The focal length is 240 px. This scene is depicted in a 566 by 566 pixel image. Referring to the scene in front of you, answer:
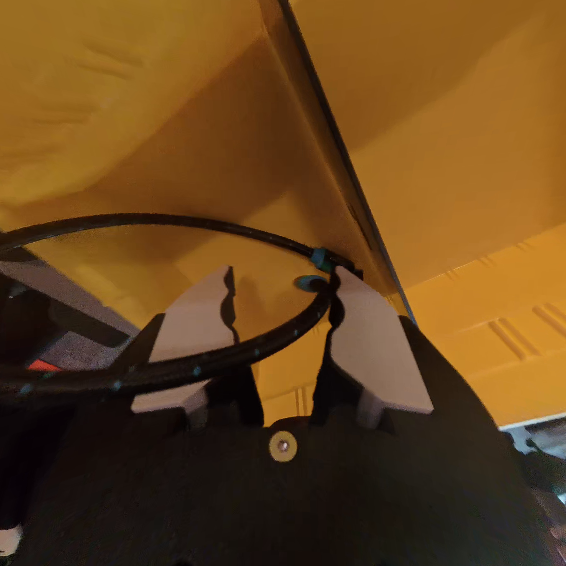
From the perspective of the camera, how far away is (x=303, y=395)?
18.7cm

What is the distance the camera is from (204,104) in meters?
0.124

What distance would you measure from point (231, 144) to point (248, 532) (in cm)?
15.6

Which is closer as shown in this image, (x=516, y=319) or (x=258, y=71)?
(x=258, y=71)

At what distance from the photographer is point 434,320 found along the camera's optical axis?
0.563 ft

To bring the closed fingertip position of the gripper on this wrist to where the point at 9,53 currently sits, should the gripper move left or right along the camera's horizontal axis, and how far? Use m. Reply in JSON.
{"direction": "left", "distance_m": 0.055}

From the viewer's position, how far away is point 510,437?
135.3cm

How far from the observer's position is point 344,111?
12.7cm

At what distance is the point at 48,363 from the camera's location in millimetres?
1482

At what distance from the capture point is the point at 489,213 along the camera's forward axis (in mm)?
160

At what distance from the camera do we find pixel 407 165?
0.469ft

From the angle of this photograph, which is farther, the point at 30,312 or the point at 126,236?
the point at 30,312

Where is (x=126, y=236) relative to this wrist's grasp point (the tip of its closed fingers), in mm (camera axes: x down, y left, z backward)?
(-22, 100, -7)

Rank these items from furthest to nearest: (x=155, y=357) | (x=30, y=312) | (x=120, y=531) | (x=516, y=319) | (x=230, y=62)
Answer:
(x=30, y=312), (x=516, y=319), (x=230, y=62), (x=155, y=357), (x=120, y=531)

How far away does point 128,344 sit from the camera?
0.078m

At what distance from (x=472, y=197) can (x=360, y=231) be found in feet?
0.236

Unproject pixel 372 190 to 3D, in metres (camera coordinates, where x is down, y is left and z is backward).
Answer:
(-0.059, -0.057, -0.151)

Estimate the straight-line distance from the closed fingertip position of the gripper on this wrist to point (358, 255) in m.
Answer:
0.067

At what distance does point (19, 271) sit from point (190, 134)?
182 mm

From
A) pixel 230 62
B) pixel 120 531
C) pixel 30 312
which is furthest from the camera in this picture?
pixel 30 312

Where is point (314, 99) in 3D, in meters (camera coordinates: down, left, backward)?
(-0.095, -0.016, -0.123)

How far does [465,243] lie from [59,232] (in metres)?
0.245

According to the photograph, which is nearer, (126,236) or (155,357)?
(155,357)

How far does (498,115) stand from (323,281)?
0.441 feet

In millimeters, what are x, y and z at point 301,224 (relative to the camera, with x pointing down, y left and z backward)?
(-41, -13, -165)

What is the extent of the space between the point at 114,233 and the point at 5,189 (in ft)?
0.164

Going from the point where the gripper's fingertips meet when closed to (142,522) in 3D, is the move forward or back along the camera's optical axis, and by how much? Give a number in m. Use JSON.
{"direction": "back", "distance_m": 0.105}
